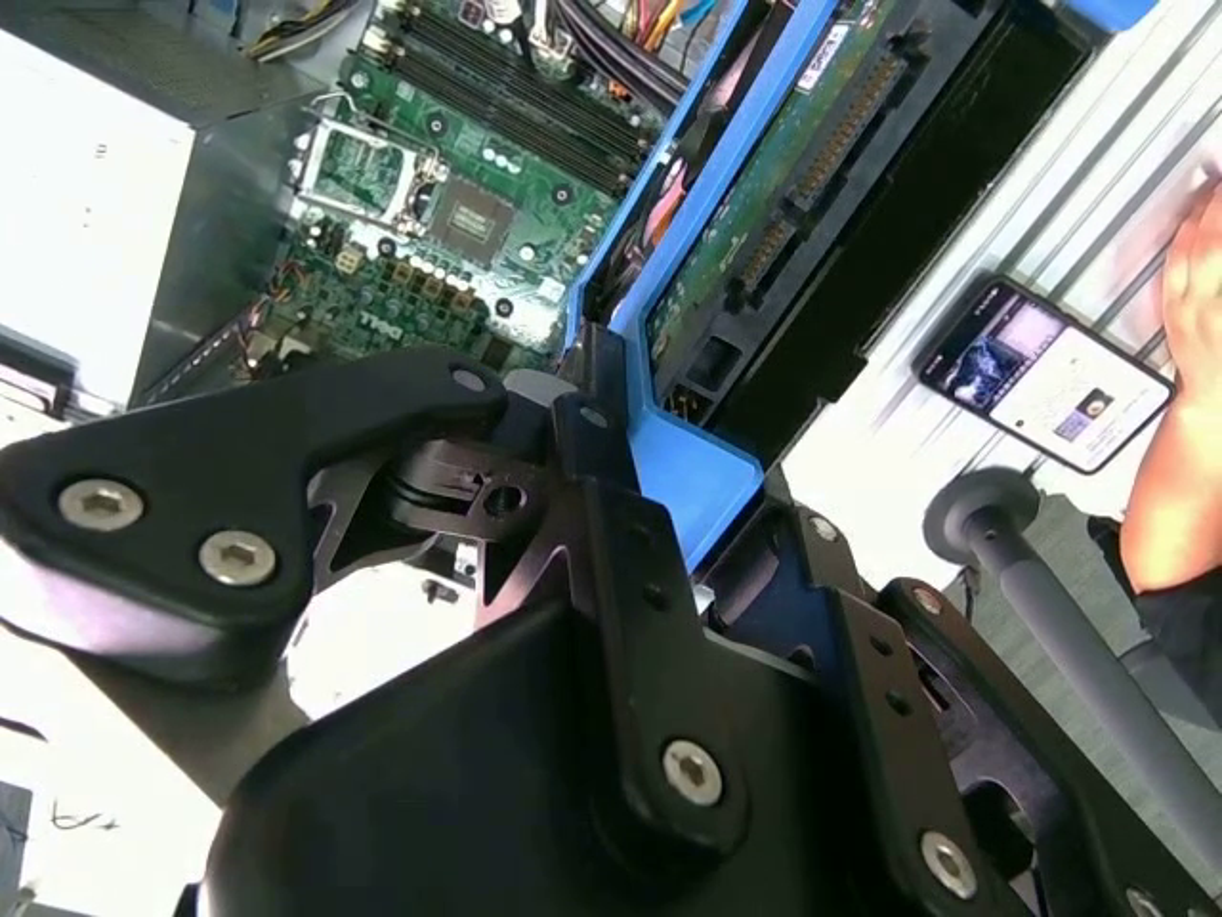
Real-world size, the phone vs the small square chip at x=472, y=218: the larger one is the phone.
In image terms, the vertical direction the small square chip must move to reach the phone is down.
To reach the small square chip, the phone would have to move horizontally in the image, toward the left.
